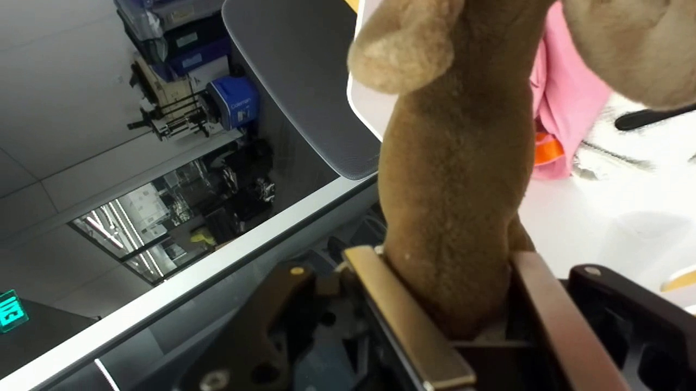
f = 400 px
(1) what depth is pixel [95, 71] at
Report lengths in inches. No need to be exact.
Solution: Roughly 161 inches.
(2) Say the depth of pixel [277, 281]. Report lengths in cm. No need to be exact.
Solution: About 11 centimetres from the camera.
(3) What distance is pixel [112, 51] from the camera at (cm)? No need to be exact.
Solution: The depth is 407 centimetres.
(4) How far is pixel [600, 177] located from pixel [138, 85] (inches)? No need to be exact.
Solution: Around 197 inches.
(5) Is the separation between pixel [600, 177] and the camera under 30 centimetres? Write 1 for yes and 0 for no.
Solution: 0
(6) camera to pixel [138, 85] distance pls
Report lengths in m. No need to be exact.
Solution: 4.50 metres, roughly.
